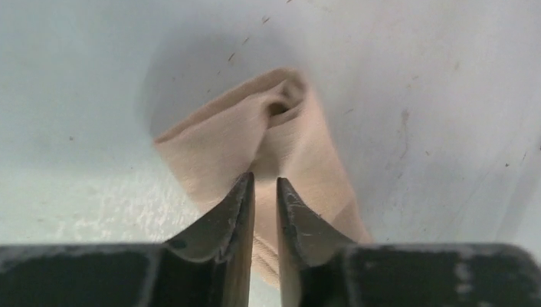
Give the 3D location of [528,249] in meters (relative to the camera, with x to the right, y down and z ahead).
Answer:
(0.441, 0.164, 0.566)

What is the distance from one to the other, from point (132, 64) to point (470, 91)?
0.293 meters

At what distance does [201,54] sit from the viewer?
155 millimetres

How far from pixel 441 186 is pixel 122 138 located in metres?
0.299

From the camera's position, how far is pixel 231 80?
167 millimetres

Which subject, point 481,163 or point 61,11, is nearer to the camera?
point 61,11

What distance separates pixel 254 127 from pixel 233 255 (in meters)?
0.091

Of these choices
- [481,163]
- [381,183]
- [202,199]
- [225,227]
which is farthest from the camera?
[481,163]

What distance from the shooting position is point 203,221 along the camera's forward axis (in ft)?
0.304

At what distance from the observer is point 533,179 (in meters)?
0.473

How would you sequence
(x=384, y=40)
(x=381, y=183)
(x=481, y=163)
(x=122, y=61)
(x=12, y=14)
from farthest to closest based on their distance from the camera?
(x=481, y=163) → (x=381, y=183) → (x=384, y=40) → (x=122, y=61) → (x=12, y=14)

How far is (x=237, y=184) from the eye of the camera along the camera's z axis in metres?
0.131

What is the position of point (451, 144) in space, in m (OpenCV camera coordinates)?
(0.171, -0.008, 0.311)

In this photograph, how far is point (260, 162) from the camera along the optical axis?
164 mm

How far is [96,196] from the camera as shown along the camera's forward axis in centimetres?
14.9

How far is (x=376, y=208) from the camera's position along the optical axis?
275 millimetres

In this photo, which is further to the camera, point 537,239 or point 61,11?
point 537,239

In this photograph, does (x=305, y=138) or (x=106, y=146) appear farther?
(x=305, y=138)

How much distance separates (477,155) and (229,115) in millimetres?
311

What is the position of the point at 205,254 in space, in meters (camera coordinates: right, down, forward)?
(-0.013, 0.021, 0.067)

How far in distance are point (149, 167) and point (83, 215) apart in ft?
0.115

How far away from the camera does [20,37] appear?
116 millimetres

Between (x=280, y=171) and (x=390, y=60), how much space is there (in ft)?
0.401
